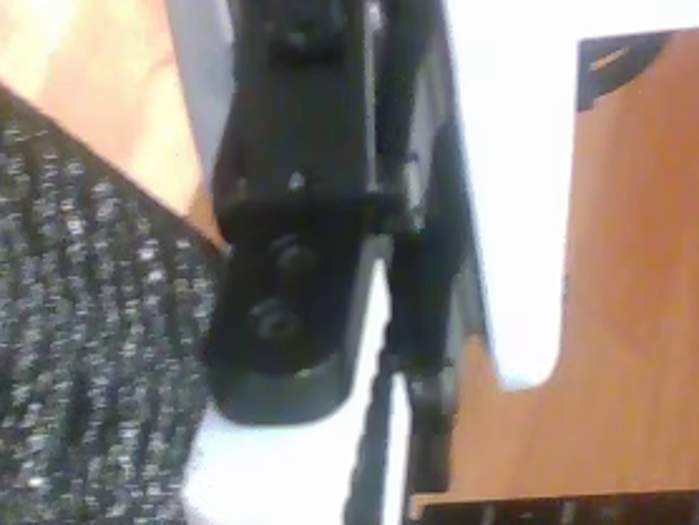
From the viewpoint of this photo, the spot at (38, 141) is 20.4 in away.
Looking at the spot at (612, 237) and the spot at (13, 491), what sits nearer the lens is the spot at (13, 491).
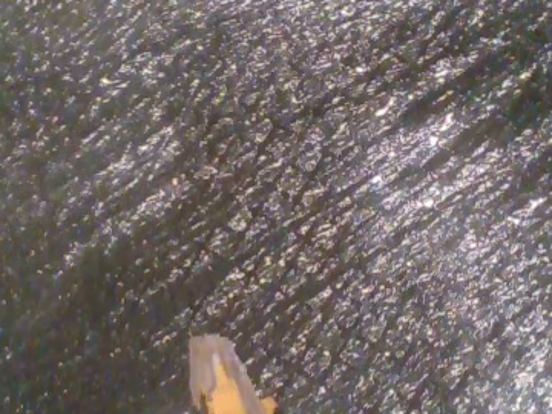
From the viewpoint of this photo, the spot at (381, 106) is 11.3 in away.
